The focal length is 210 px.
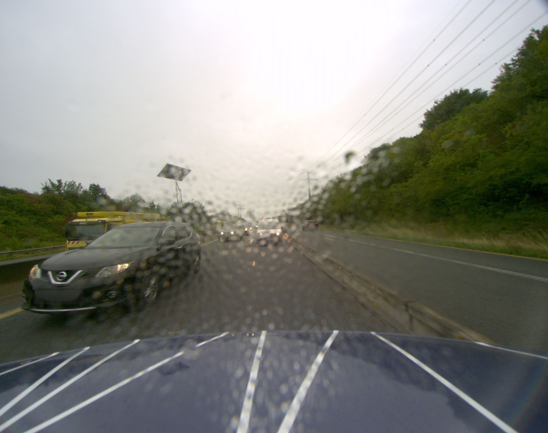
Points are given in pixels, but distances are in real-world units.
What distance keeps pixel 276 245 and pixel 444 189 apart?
12037 millimetres

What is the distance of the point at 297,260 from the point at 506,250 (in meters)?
8.35

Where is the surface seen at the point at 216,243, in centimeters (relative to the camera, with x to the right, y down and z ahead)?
(-504, 235, 1818)

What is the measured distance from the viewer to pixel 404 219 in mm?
20051

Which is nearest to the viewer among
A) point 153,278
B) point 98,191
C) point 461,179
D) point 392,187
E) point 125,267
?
point 125,267

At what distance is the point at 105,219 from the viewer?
527 inches

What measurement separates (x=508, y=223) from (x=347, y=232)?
1386 centimetres

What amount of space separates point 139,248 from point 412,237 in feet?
52.9

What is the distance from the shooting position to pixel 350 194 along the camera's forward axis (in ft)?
109

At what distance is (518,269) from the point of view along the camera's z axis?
6576mm

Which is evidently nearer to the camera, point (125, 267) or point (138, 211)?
point (125, 267)

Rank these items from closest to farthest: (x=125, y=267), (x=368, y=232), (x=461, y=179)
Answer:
(x=125, y=267), (x=461, y=179), (x=368, y=232)

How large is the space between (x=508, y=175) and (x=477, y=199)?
1.83m

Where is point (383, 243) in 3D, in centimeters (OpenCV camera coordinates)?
(692, 178, 1386)

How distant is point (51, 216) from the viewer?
30.5 m

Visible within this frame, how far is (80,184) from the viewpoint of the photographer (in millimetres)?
38146

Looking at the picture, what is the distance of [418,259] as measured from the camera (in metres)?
8.42

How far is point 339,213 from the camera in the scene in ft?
118

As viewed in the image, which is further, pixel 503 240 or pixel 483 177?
pixel 483 177

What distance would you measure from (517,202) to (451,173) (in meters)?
4.29

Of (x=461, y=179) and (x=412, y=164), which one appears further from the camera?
(x=412, y=164)

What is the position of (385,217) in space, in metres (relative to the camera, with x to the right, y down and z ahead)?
(11.85, 0.20, 23.24)

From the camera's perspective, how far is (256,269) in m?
7.57
